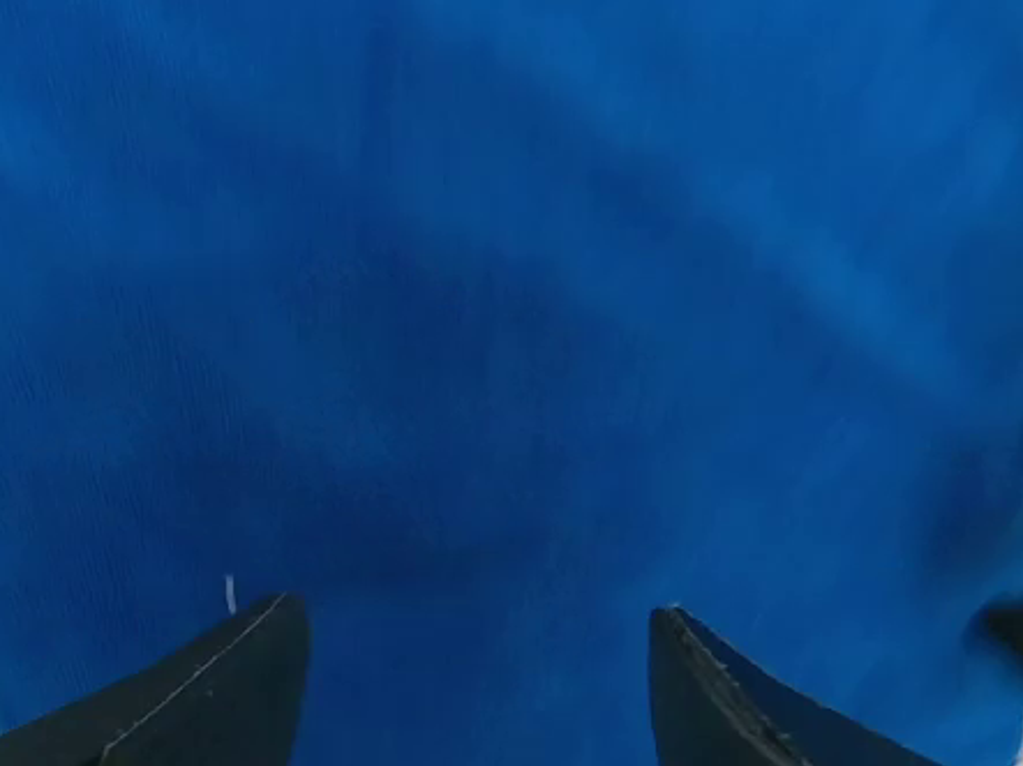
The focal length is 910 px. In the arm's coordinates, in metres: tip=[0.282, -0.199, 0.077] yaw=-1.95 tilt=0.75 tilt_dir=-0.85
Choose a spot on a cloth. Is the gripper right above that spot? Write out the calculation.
Cloth: at (495, 305)
Where the gripper would land: (383, 539)
Error right in the picture ≈ 0.026 m
Error up in the picture ≈ 0.051 m
Picture right, in the arm's axes = (cos(yaw), sin(yaw)) = (cos(-1.95), sin(-1.95)) = (-0.370, -0.929)
Picture up, in the arm's axes = (-sin(yaw), cos(yaw)) = (0.929, -0.370)
Move = error right * picture right + error up * picture up = 0.026 * (-0.370, -0.929) + 0.051 * (0.929, -0.370) = (0.038, -0.043) m
Target = tip + move = (0.282, -0.199) + (0.038, -0.043) = (0.320, -0.242) m
Distance to move = sqrt(0.038^2 + (-0.043)^2) = 0.057 m
Lined up (within 0.02 m)? 0.057 >= 0.02, so no
